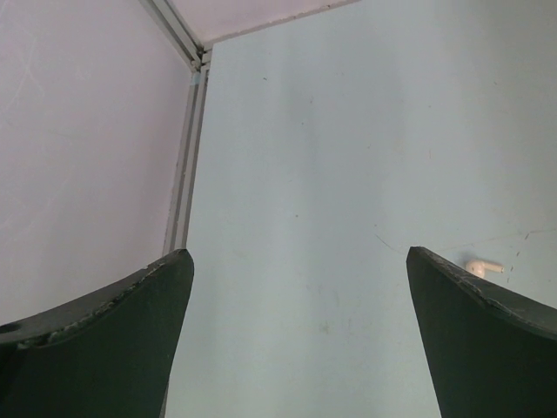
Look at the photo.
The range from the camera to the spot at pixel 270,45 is 0.577 m.
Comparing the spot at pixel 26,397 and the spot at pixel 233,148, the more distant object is the spot at pixel 233,148.
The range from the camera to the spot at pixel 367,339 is 0.343 m.
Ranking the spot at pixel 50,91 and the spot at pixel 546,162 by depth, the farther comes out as the spot at pixel 50,91.
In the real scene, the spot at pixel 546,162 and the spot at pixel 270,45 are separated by 0.412 m, point to point.
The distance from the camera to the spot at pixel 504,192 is 0.352 m.
